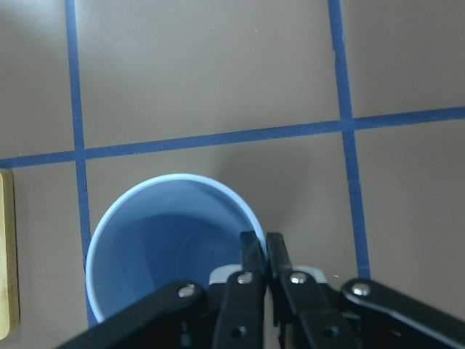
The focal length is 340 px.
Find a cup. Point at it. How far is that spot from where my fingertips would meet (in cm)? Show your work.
Where the fingertips would meet: pixel (262, 255), depth ~ 15.9 cm
Cup: pixel (171, 246), depth ~ 22.5 cm
Forward = object depth - fingertip depth = 22.5 - 15.9 = 6.6 cm
Right of the fingertips ~ -5.6 cm
Down from the fingertips ~ 1.0 cm
Straight-line distance = sqrt(forward**2 + right**2 + down**2) = sqrt(6.6**2 + (-5.6)**2 + 1.0**2) = 8.7 cm
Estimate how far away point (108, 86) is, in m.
0.289
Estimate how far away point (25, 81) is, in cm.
29.9
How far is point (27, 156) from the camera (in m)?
0.298
